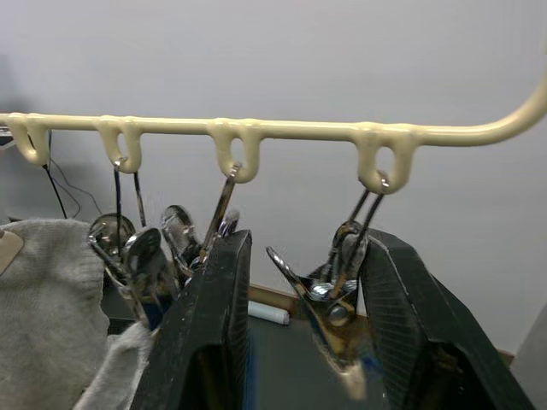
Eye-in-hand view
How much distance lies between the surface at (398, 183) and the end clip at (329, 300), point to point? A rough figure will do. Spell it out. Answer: Four centimetres
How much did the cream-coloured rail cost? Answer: The photo doesn't show its price, so I can't tell.
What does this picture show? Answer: A cream-coloured plastic hanging rail with metal clips dangling from its loops, grey fabric at the left, and black gripper fingers reaching in from below against a pale wall.
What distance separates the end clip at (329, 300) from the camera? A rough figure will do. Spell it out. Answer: Ten centimetres
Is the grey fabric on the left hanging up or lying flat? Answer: It is hanging up.
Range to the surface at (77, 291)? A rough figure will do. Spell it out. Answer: Seventeen centimetres
